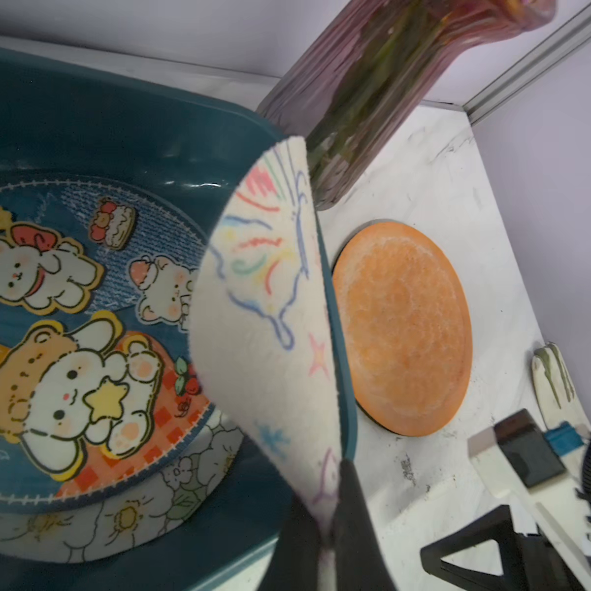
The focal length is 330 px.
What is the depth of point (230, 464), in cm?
22.2
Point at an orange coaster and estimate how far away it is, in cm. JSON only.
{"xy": [399, 292], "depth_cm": 35.9}
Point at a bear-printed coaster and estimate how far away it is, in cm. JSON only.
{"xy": [34, 399], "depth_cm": 17.0}
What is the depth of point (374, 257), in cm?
35.0
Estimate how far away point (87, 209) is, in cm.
20.5
